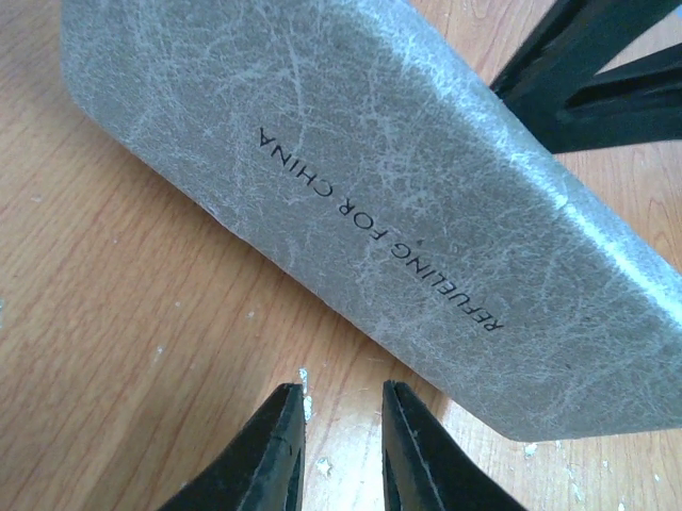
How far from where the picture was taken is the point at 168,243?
0.118m

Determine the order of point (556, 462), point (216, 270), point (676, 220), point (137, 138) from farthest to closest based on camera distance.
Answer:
point (676, 220)
point (556, 462)
point (216, 270)
point (137, 138)

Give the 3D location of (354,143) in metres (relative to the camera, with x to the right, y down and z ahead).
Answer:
(0.003, -0.020, 0.074)

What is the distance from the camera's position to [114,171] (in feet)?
0.385

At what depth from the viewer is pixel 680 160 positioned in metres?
0.335

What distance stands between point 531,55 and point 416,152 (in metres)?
0.058

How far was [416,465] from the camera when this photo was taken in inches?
2.49

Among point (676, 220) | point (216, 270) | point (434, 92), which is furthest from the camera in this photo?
point (676, 220)

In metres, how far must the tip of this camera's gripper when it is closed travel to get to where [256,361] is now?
0.035

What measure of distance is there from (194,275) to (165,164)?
1.39 inches

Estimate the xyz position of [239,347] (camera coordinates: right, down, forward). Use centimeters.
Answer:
(-2.8, 2.6, 11.8)

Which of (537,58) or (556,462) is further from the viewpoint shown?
(556,462)

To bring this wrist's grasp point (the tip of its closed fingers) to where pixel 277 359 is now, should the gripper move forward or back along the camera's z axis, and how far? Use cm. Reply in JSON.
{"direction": "forward", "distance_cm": 2.8}

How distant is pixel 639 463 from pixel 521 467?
3.06 inches

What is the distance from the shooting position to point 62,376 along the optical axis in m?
0.097

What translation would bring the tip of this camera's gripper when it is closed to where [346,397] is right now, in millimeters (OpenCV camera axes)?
(2, 9, 34)

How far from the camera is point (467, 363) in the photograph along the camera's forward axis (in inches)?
4.12

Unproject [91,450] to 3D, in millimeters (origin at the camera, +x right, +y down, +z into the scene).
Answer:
(-57, 45, 95)

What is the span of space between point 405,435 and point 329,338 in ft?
0.206

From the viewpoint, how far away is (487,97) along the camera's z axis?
0.069m

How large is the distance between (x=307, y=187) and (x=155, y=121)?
36mm

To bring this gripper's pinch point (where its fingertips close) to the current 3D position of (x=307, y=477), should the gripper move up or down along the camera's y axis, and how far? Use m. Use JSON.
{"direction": "down", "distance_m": 0.027}

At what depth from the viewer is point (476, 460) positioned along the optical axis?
14.5 centimetres

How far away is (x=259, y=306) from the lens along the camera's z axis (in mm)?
125

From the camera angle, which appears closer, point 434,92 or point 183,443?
point 434,92

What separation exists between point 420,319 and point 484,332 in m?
0.015
